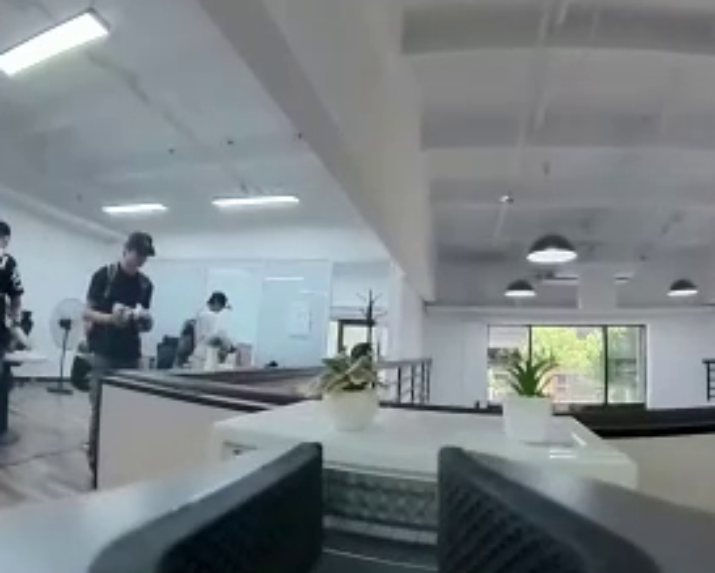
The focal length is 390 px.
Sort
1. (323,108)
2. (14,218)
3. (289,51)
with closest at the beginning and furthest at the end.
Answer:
1. (289,51)
2. (323,108)
3. (14,218)

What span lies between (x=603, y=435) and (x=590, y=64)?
3652mm

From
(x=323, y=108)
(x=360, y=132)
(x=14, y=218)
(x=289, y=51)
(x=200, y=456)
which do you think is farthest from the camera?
(x=14, y=218)

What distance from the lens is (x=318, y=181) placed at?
5.142 metres

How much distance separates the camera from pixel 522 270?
5.772m

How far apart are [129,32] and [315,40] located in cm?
258.6

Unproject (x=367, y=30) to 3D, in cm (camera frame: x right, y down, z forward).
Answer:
(5.0, -162.9, 222.9)

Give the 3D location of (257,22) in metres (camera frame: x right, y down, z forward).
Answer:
(-0.344, -0.878, 1.151)

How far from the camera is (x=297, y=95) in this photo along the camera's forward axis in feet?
5.142

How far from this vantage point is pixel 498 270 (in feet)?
19.078

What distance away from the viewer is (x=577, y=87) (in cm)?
322.3

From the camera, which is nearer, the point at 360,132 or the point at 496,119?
the point at 360,132

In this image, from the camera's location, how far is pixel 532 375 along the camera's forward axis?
1.238 feet

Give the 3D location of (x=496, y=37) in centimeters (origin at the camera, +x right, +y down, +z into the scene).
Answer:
(112.4, -203.8, 277.7)

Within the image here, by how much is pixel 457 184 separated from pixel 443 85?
5.742ft

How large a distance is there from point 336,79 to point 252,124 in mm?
3007

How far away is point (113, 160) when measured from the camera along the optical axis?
5232mm

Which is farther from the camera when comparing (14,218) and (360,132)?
(14,218)

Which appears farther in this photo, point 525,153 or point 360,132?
point 525,153

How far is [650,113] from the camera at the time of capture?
11.131 feet

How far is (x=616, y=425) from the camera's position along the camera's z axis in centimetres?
51.8

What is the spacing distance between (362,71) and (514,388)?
229.1 cm

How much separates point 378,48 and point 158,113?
2.975 m
